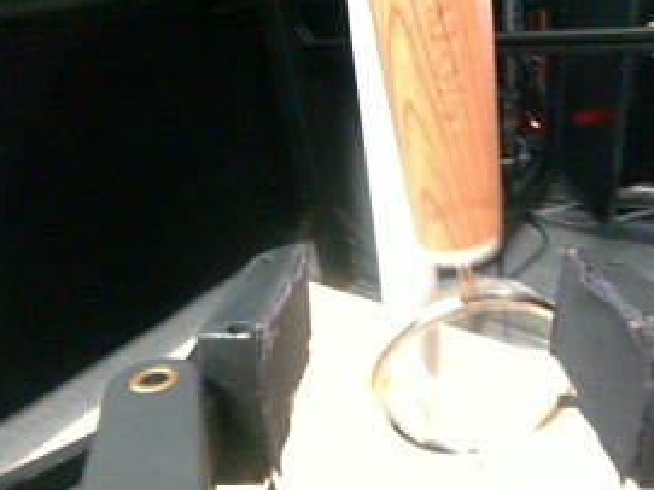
the spot at (32,259) depth estimate: 1.18 metres
far object the spot at (133,377) vs the spot at (211,143): the spot at (211,143)
distant one of the spot at (47,230), the spot at (510,201): the spot at (510,201)
viewer distance to the spot at (39,418): 1.35 metres
